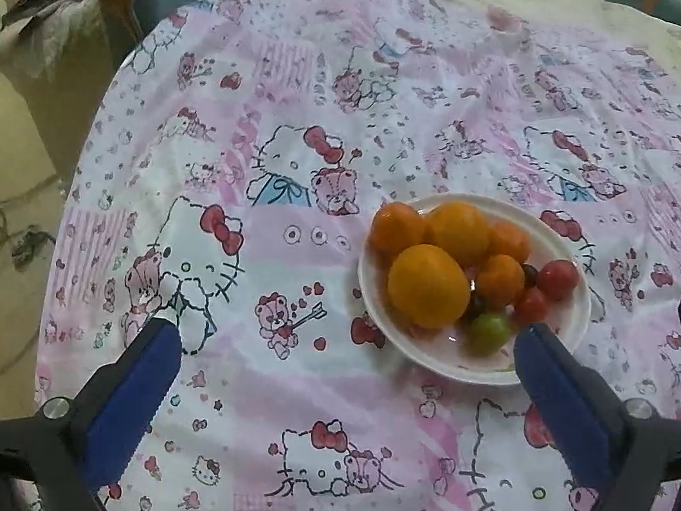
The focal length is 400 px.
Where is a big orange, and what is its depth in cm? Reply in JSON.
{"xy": [427, 286], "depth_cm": 26.1}
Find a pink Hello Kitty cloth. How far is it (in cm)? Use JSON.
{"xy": [303, 463], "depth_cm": 20.2}
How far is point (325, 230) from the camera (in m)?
0.34
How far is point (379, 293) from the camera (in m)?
0.29
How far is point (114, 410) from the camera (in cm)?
6.7
